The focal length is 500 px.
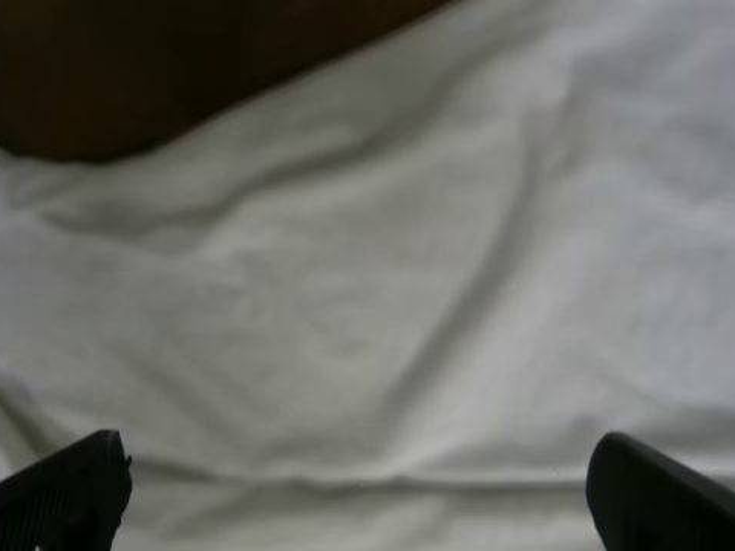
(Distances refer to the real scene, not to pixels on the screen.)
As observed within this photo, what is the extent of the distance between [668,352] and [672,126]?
0.263ft

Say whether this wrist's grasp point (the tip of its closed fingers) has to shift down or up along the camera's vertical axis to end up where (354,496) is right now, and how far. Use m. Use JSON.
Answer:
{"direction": "down", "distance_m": 0.075}

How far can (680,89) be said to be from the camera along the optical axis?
16.9 centimetres

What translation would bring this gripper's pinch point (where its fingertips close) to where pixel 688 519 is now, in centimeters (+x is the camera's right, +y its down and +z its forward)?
(4.6, -0.1, -2.6)

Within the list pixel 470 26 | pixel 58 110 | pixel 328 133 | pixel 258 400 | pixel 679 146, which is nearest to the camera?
pixel 679 146

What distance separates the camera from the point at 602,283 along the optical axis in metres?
0.187

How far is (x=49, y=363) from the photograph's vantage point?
0.327 metres

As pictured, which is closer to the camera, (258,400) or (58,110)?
(258,400)

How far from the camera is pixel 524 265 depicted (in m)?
0.197

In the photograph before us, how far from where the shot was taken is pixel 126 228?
281mm

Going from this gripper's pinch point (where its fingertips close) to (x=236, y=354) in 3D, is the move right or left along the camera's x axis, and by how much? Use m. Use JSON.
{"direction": "left", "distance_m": 0.067}

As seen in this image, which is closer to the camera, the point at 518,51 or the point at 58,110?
the point at 518,51

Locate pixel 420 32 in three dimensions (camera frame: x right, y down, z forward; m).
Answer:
(0.021, -0.098, 0.200)

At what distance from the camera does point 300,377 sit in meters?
0.247

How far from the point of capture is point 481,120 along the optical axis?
0.196 metres

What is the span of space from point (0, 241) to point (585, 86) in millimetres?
363

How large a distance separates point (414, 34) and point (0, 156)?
28.3 cm

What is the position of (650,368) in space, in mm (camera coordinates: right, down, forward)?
(104, 34, 184)

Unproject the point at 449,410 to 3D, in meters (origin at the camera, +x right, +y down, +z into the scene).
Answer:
(0.036, 0.059, 0.218)

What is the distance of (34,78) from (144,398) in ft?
0.669

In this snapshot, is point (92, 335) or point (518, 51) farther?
point (92, 335)

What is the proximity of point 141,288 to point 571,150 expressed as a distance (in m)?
0.234

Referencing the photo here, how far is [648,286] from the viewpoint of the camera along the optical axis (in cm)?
18.1

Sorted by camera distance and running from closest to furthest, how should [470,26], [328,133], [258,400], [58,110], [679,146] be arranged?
[679,146]
[470,26]
[328,133]
[258,400]
[58,110]

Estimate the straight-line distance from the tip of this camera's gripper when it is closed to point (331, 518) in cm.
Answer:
18.2

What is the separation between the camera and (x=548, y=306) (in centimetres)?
19.6

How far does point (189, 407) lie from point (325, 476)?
9.0 cm
